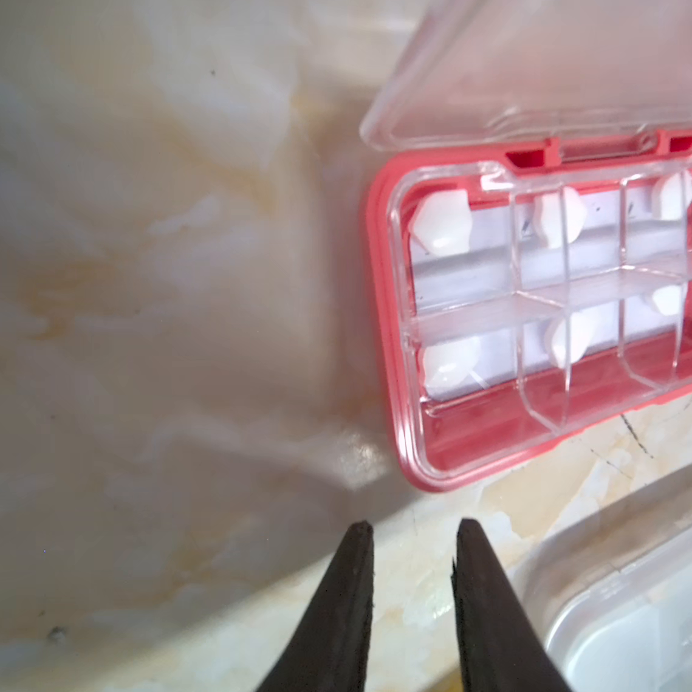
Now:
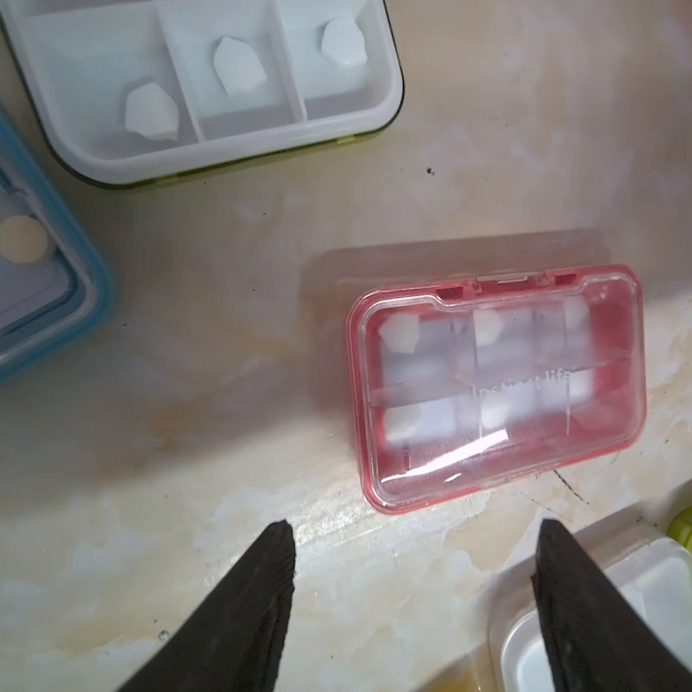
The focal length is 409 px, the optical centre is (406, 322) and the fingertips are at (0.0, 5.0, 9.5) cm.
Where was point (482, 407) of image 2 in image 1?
[553, 339]
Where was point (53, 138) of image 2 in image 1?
out of view
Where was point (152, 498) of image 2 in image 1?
[28, 418]
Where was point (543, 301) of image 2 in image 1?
[638, 180]
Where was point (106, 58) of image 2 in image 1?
out of view
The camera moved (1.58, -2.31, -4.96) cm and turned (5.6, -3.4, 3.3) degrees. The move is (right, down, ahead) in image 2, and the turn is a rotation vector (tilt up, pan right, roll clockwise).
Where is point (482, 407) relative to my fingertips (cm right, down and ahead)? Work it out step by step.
Same point in image 1: (553, 339)
Lens distortion: small
Without the rotation = (553, 339) rotated by (-5.6, 3.4, -3.3) degrees = (584, 371)
Shift in x = 584 - 482 = 102 px
Pixels from centre = 584 - 406 = 178 px
Depth = (focal length * move right - pixels from centre * move ahead) / shift = (409 * 1.58 - 178 * (-4.96)) / 102 = (646.22 - (-882.88)) / 102 = 1529.1 / 102 = 15.0 cm
Right of the camera ≈ 2.8 cm
Down from the camera ≈ 2.9 cm
Offset = (right, down, depth) - fingertips = (2.8, 2.9, 15.0) - (0.0, 5.0, 9.5) = (2.8, -2.1, 5.5) cm
Between the fingers? no
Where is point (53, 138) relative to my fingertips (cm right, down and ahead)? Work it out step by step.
Same point in image 1: out of view, so can't triangulate
Estimated depth ≈ 9.7 cm
Right of the camera ≈ -8.4 cm
Down from the camera ≈ -4.1 cm
Offset = (right, down, depth) - fingertips = (-8.4, -4.1, 9.7) - (0.0, 5.0, 9.5) = (-8.4, -9.1, 0.2) cm
Between the fingers? no
